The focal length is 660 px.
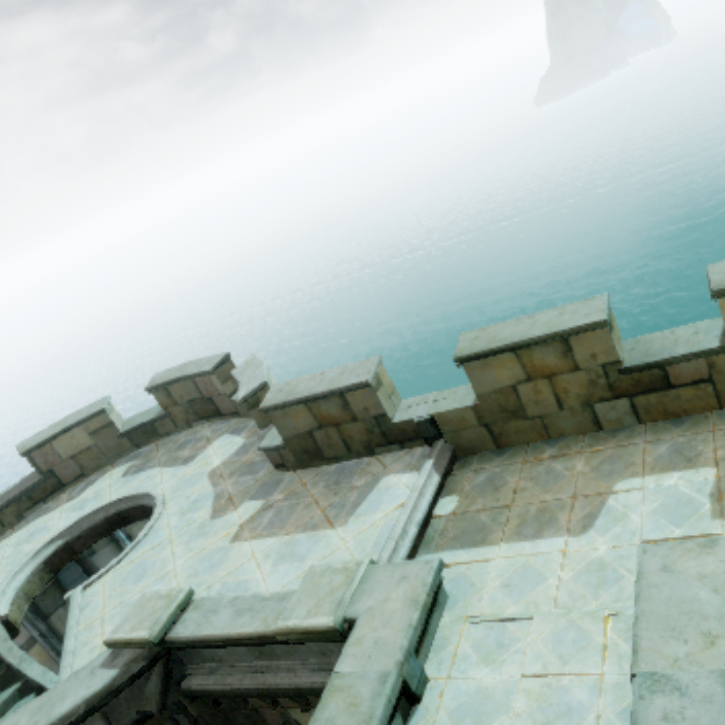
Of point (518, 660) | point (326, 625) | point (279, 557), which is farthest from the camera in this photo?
point (279, 557)

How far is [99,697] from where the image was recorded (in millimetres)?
9400

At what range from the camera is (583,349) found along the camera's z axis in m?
9.04

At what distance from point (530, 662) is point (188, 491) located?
9.12 m

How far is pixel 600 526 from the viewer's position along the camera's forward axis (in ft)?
26.1

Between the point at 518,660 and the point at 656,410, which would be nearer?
the point at 518,660

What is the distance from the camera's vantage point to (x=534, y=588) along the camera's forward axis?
7608 millimetres

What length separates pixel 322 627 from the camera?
7950mm

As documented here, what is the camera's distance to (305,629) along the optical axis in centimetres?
808

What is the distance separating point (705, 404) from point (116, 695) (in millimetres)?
8992

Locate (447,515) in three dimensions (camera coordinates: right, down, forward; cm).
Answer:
(130, 226, 968)

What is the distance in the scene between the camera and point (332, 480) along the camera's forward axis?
38.0 feet

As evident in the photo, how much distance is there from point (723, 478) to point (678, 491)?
554 mm

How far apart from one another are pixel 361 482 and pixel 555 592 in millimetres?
4301

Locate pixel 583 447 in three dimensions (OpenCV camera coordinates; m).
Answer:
(3.30, 1.27, 9.46)

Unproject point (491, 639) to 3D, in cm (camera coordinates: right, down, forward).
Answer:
(147, 309, 732)

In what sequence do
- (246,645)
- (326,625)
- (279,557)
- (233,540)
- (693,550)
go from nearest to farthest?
1. (693,550)
2. (326,625)
3. (246,645)
4. (279,557)
5. (233,540)

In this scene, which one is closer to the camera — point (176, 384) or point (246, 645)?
point (246, 645)

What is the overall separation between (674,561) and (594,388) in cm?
350

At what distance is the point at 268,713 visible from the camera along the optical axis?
10193 millimetres

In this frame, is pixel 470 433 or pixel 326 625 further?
pixel 470 433

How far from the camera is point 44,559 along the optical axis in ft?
49.6

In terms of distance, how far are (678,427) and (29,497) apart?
51.0 feet
